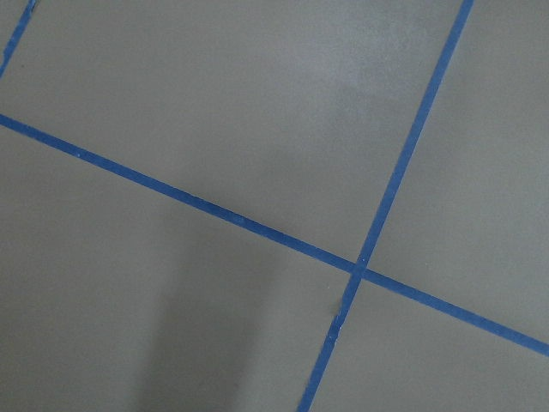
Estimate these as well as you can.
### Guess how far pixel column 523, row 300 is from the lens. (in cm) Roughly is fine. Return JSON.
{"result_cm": 36}

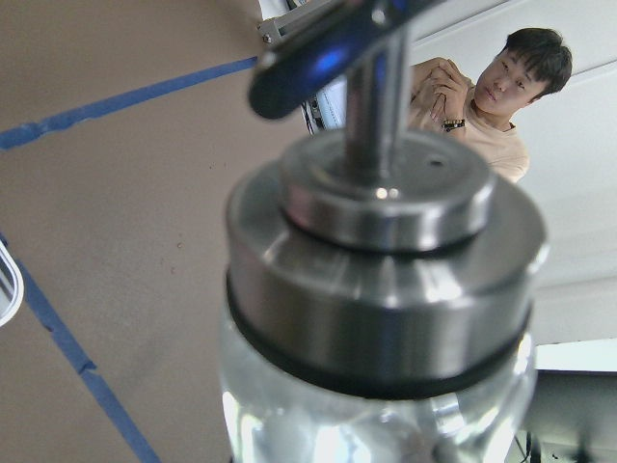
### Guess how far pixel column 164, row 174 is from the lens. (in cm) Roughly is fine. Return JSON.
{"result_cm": 34}

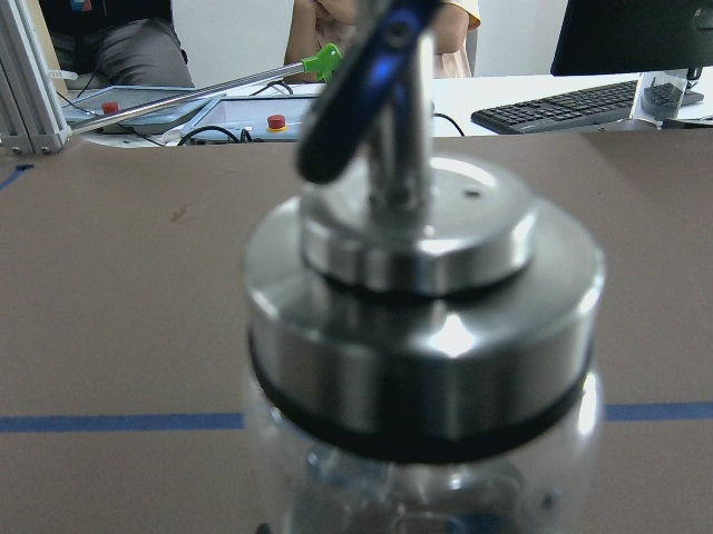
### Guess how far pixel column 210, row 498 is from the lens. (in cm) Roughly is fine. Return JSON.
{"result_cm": 22}

